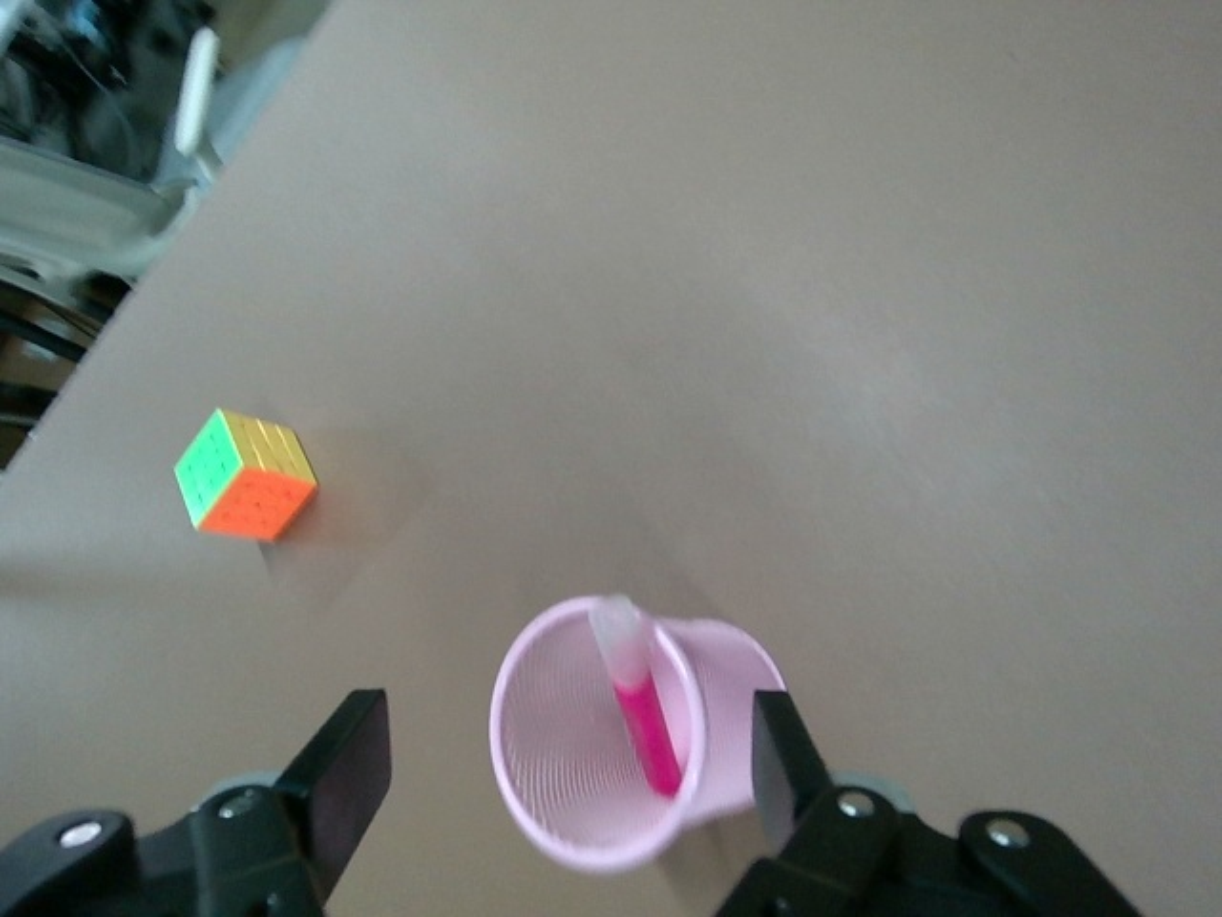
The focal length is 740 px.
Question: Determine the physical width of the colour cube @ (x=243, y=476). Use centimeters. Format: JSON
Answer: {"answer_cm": 9.1}

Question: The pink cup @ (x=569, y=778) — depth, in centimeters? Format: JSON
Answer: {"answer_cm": 30.4}

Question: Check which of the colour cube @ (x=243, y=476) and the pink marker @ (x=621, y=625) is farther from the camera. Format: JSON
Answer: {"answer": "colour cube"}

